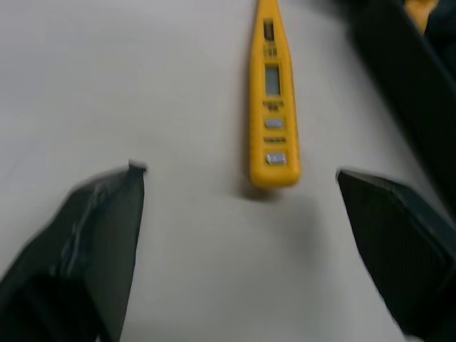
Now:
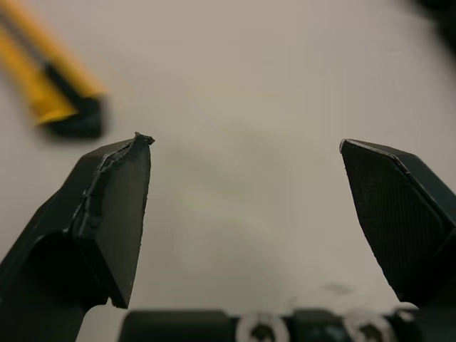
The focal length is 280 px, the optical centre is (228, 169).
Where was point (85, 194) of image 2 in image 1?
on the gripper
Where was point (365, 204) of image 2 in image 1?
on the gripper
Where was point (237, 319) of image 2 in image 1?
on the gripper
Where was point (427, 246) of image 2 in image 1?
on the gripper
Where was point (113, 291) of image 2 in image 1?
on the gripper
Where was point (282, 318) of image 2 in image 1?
on the gripper
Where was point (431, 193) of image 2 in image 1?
on the gripper
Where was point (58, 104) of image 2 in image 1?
out of view
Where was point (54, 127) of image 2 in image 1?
out of view
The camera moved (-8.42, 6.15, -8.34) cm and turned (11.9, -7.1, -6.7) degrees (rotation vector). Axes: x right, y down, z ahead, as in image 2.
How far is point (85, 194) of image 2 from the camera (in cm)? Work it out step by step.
Match in image 1: it moves with the camera, so can't triangulate
Depth by eye: about 5.9 cm
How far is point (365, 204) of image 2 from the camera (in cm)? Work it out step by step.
Match in image 1: it moves with the camera, so can't triangulate
Depth by eye: about 8.2 cm
